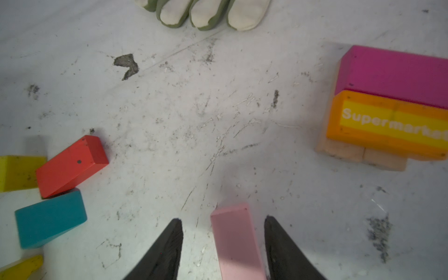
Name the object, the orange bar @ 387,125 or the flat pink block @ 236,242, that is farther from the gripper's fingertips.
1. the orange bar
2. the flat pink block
1
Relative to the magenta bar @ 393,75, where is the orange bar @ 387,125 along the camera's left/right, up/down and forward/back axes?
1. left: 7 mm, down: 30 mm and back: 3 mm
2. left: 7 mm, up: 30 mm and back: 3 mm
1
